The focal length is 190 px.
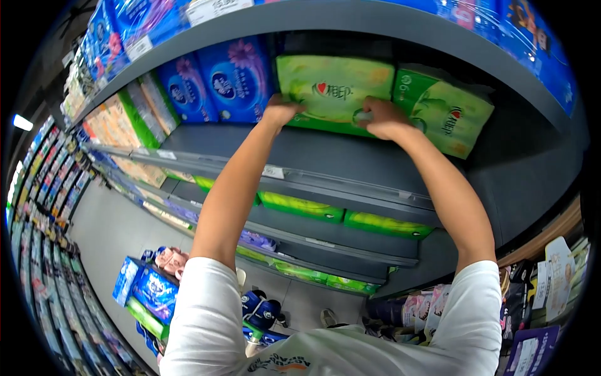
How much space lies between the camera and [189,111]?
57.8 cm

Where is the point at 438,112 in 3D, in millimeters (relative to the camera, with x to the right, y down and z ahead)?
(316, -188, 333)

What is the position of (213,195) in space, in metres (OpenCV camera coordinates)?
(-0.122, 0.003, 0.244)

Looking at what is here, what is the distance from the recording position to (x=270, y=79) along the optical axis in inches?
16.59

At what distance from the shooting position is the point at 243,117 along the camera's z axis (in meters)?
0.542

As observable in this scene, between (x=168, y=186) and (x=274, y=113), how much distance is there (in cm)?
97.5

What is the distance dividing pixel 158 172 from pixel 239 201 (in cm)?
98.0

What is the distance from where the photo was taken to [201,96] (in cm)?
50.3

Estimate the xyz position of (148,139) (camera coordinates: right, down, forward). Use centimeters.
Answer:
(-54.2, -19.1, 50.0)

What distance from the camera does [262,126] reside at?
0.314 meters

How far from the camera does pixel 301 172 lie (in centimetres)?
39.8

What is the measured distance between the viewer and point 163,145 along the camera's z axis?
1.880 feet

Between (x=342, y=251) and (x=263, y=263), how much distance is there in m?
0.984

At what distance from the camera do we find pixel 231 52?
358 mm

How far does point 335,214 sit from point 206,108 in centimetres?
57.9

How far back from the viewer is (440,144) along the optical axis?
0.392 m

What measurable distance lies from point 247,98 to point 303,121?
174 millimetres
